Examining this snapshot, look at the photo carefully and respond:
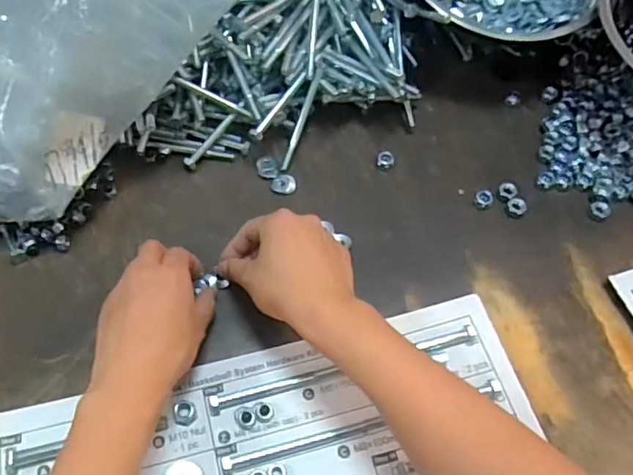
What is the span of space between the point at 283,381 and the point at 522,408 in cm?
17.9

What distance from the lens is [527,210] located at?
1.773ft

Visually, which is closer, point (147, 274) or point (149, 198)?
point (147, 274)

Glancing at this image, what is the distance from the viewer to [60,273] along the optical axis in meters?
0.479

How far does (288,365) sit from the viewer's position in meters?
0.449

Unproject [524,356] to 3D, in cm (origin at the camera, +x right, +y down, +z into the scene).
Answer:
(16.7, 9.6, 47.4)

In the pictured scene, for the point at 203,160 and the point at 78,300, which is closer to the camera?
the point at 78,300

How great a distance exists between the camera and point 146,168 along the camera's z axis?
537 millimetres

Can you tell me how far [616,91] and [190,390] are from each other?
0.500 m

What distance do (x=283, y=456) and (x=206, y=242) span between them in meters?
0.191

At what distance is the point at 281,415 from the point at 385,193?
0.741ft

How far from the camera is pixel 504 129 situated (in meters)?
0.592

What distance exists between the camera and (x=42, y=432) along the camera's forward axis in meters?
0.410

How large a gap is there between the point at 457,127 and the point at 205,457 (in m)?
0.394

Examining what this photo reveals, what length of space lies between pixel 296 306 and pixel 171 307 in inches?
3.43

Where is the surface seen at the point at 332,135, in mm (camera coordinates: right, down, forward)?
(16, -101, 572)

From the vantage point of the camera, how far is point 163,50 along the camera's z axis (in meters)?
0.499

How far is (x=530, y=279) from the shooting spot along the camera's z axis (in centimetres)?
50.7

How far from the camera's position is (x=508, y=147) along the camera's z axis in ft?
1.899

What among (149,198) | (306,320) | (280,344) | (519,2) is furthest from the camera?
(519,2)

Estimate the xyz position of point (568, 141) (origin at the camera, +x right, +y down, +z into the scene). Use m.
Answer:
(0.244, -0.093, 0.575)

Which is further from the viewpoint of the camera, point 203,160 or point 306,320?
point 203,160

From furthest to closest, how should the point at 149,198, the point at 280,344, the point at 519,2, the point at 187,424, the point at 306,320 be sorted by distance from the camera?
the point at 519,2, the point at 149,198, the point at 280,344, the point at 187,424, the point at 306,320
